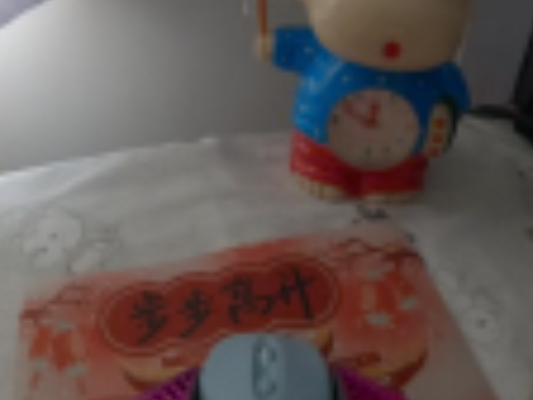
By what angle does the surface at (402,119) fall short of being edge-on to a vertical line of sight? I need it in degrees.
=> 1
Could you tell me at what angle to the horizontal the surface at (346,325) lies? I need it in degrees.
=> 2
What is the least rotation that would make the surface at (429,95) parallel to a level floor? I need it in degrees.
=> 76
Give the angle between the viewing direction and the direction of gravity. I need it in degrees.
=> 50
